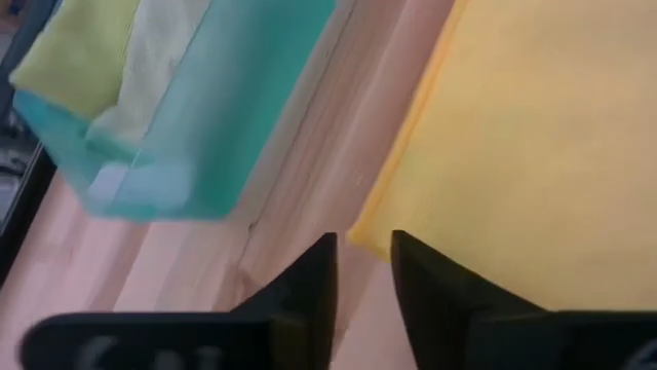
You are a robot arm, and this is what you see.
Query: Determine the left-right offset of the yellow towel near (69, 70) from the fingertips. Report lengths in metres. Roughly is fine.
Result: left: 0.20
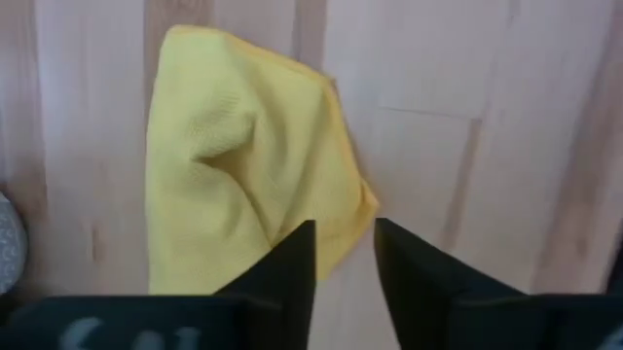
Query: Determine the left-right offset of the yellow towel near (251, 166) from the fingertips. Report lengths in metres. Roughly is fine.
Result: left: 0.04
